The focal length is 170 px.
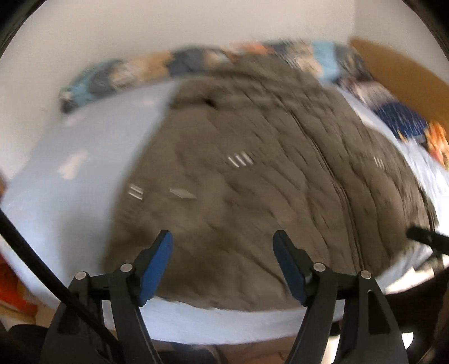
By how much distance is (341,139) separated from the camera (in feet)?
0.707

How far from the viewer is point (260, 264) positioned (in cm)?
11.9

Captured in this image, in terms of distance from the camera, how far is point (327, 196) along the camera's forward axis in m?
0.156

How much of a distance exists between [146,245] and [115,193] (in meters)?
0.118

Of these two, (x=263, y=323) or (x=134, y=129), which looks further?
(x=134, y=129)

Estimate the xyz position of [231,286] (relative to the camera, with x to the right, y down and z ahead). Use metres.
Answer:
(0.006, 0.074, 0.113)

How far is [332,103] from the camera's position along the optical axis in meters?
0.309

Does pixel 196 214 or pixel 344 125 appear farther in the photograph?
pixel 344 125

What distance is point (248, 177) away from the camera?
18.0 centimetres

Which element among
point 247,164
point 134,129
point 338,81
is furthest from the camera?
point 338,81

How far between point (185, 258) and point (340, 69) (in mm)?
1046

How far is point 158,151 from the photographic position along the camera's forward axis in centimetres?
20.8

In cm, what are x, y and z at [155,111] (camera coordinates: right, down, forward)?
(-16.7, -18.7, 37.4)

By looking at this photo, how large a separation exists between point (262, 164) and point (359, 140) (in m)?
0.192

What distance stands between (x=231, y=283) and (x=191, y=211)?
0.240 feet

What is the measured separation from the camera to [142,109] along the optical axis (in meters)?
0.392

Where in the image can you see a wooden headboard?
[406,64]

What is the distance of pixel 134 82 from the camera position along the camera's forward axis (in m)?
0.595
